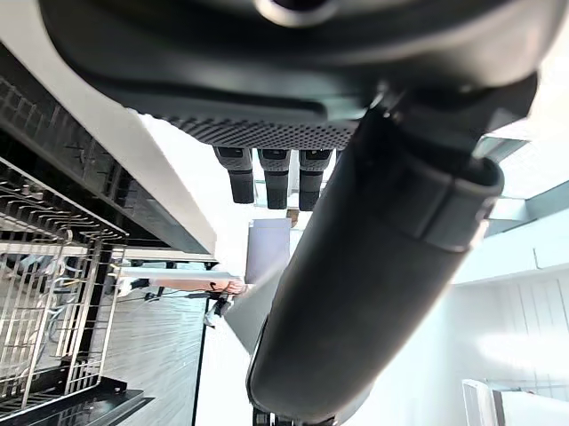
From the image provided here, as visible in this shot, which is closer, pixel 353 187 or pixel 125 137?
pixel 353 187

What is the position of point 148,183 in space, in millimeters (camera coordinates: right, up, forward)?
(-131, 37, 235)

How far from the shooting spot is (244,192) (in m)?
0.162

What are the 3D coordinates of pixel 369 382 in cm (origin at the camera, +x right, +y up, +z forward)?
(1.6, -3.6, 6.1)

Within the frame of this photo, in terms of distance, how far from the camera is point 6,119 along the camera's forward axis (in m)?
0.174

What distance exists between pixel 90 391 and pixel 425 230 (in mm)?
730

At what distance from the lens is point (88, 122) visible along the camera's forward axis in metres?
0.165

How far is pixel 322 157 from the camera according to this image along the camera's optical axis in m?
0.127

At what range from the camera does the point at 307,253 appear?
5.3cm

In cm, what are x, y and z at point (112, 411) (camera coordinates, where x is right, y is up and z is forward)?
(-32.0, -32.2, 45.6)

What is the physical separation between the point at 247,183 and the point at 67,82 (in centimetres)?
10.5

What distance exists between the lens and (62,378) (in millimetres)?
496

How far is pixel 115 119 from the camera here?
0.165 meters

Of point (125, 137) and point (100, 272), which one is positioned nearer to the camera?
point (125, 137)

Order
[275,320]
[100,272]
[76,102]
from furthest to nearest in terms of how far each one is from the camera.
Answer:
[100,272] → [76,102] → [275,320]

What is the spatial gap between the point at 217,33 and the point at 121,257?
2.531 feet

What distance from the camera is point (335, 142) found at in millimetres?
83

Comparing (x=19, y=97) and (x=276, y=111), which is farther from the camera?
(x=19, y=97)

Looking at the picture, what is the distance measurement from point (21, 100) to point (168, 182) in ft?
0.343

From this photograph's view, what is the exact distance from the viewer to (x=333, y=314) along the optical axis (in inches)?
2.01

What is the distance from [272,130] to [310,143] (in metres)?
0.013

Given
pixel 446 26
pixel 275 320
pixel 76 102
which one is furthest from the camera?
pixel 76 102

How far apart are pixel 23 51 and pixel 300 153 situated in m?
0.133
